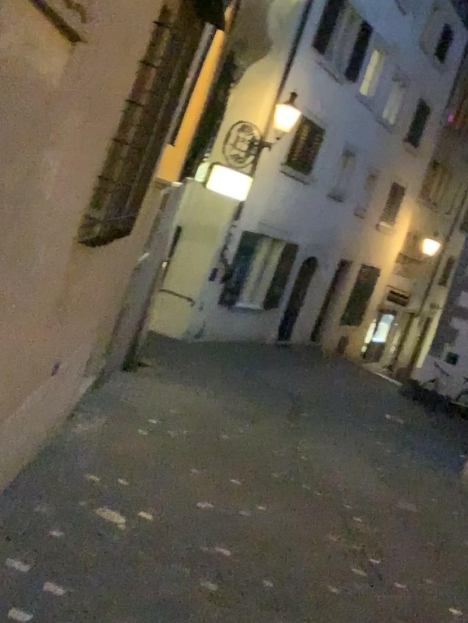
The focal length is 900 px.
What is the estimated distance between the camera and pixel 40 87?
2595 millimetres

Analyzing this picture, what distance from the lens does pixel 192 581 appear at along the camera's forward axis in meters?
4.61

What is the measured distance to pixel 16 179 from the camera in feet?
8.92

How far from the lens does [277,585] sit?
5098 millimetres

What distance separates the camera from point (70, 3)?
2383mm

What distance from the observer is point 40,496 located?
16.0 ft

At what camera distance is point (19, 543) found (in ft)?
13.6

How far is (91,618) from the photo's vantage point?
367 cm

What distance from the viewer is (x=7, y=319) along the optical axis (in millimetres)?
3413
